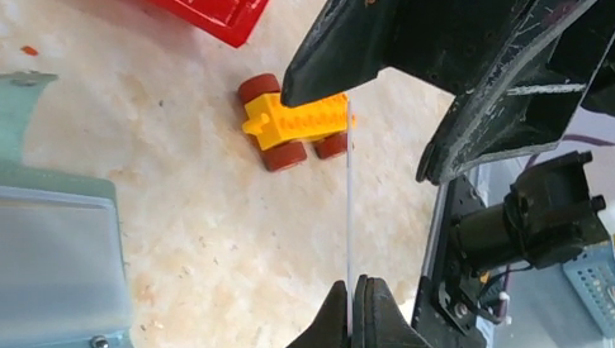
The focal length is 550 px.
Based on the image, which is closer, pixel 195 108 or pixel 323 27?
pixel 323 27

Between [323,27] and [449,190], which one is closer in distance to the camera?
[323,27]

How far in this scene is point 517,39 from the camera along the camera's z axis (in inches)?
6.16

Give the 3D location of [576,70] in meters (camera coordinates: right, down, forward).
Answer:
(0.095, -0.037, 0.188)

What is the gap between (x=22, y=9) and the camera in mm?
282

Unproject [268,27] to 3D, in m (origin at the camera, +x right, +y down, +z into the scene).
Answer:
(-0.029, -0.113, 0.441)

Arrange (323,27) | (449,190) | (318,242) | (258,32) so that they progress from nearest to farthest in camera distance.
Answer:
(323,27) < (318,242) < (258,32) < (449,190)

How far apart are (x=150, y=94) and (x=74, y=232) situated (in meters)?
0.100

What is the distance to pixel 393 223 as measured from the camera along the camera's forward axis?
1.594ft

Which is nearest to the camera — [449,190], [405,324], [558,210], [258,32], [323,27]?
[405,324]

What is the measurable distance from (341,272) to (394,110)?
226 millimetres

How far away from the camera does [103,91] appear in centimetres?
30.0

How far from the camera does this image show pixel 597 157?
0.456m

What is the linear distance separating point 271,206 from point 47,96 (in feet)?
0.485

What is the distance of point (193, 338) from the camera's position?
0.931ft

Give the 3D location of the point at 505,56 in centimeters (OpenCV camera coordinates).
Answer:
(5.7, -3.4, 15.5)

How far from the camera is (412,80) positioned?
2.067ft

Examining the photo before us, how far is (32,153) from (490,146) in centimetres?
19.9

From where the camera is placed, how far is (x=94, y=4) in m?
0.317

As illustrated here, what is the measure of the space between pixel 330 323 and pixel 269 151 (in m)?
0.267

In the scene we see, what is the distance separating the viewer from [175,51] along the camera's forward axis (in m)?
0.353

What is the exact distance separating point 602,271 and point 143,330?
748 mm

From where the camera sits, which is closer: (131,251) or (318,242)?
(131,251)
